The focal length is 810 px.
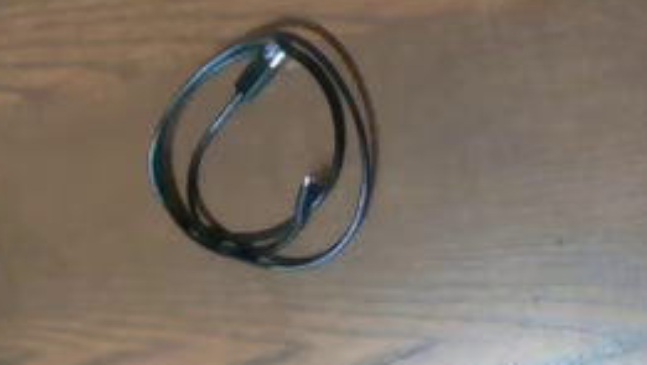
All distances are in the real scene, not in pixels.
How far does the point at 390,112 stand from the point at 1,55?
1.019 ft

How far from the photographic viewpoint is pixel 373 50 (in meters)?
0.46

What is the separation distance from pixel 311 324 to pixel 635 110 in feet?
0.72

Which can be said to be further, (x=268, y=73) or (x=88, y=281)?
(x=88, y=281)

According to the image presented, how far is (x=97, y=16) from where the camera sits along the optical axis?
553mm

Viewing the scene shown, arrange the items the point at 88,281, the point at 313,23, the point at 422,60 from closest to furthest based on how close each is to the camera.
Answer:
the point at 422,60
the point at 313,23
the point at 88,281

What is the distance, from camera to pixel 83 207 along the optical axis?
0.56m

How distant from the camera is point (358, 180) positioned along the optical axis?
0.47m

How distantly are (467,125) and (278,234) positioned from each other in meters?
0.13

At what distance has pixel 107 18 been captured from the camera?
550 millimetres

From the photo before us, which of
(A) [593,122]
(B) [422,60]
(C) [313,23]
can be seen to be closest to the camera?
(A) [593,122]

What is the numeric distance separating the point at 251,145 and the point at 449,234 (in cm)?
13.8

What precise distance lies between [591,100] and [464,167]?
2.96 inches

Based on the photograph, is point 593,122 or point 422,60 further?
point 422,60

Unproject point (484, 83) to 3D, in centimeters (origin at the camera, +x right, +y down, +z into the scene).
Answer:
(8.7, -5.3, 43.1)

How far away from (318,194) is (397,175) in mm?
51

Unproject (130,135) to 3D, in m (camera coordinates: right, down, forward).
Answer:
(-0.128, -0.031, 0.542)

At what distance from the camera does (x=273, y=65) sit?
0.49 m

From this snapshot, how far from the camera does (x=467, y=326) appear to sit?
437 millimetres

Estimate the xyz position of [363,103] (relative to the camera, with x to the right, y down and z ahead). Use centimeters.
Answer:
(2.4, -4.6, 46.4)

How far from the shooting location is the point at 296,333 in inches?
19.11

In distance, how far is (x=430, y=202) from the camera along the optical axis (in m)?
0.45
